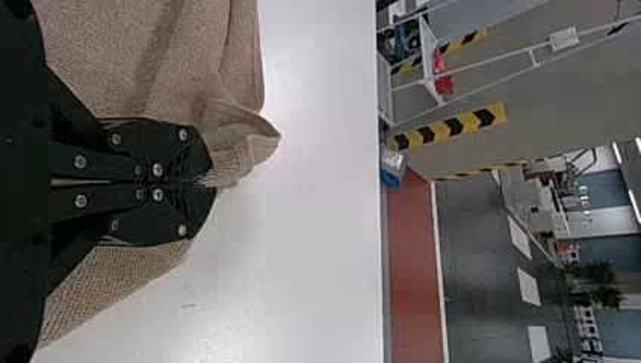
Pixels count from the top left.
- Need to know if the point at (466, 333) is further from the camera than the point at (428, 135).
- yes
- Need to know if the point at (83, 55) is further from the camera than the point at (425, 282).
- no
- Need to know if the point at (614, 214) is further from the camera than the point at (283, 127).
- yes
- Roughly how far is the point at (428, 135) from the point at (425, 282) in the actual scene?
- approximately 3.7 ft
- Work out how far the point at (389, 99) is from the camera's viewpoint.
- approximately 8.1 ft
